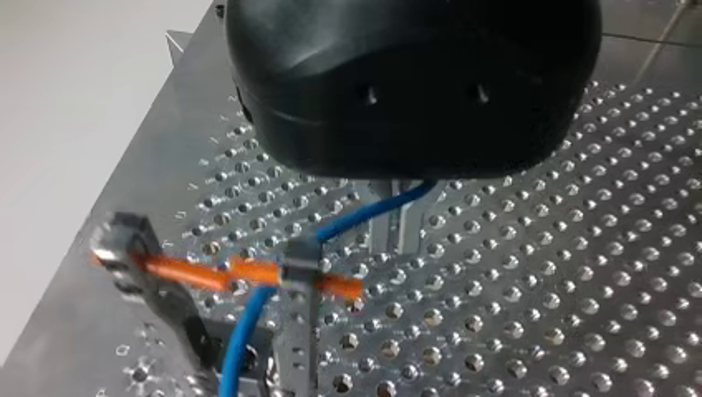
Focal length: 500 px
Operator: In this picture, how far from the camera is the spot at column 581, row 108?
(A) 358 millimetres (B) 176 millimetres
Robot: (A)
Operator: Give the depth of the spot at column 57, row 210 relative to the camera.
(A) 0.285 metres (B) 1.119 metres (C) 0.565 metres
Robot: (B)
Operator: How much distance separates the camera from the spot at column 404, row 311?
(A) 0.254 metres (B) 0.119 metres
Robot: (A)
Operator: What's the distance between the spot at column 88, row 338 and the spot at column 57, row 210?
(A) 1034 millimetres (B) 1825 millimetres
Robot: (A)
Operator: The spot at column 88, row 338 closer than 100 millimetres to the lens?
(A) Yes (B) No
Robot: (B)
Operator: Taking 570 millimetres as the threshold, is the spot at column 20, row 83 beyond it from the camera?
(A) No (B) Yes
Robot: (B)
